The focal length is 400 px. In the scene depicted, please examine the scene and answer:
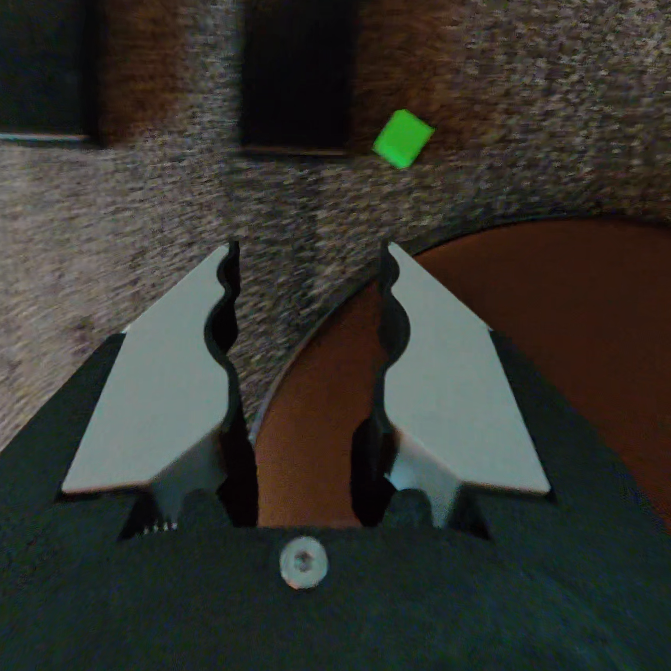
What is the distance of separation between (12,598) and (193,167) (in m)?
0.302

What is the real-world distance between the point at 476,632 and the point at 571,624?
0.036ft

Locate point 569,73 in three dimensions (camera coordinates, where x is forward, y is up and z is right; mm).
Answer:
(273, 188, 163)

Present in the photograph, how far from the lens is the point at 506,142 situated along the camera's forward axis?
0.285m

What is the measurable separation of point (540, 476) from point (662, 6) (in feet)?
1.201

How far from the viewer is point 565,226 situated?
229 millimetres

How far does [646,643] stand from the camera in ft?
0.178

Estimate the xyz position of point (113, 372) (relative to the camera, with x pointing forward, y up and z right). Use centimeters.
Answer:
(7.9, -0.6, -4.5)

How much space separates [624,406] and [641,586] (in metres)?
0.240

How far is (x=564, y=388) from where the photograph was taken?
0.254 meters

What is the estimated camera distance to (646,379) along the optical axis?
0.256m

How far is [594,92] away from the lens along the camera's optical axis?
0.276 m

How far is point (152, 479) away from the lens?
0.064 m

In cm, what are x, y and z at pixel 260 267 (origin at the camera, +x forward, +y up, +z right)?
(31.2, 5.8, -6.2)

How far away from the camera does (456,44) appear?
0.267 metres

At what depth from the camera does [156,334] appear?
0.088m

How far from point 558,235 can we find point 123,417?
0.239 m
